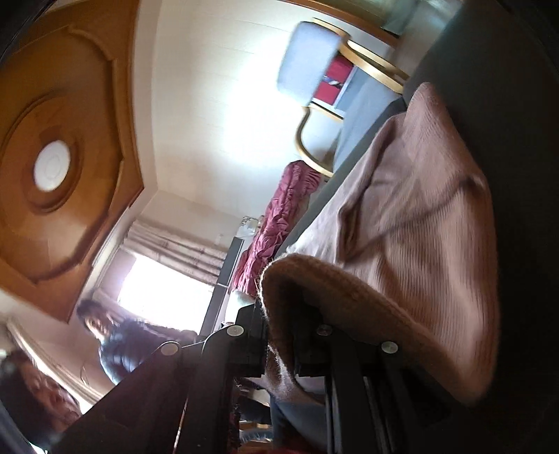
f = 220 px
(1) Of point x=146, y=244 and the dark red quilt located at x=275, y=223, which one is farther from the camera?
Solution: point x=146, y=244
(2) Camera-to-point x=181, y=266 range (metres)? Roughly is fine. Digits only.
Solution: 3.4
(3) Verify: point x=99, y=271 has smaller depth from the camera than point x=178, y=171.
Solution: yes
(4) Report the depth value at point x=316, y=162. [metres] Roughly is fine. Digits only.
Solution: 0.9
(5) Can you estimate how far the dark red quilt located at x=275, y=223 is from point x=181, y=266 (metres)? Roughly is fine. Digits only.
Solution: 2.4
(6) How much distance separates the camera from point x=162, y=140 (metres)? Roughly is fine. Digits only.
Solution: 3.0
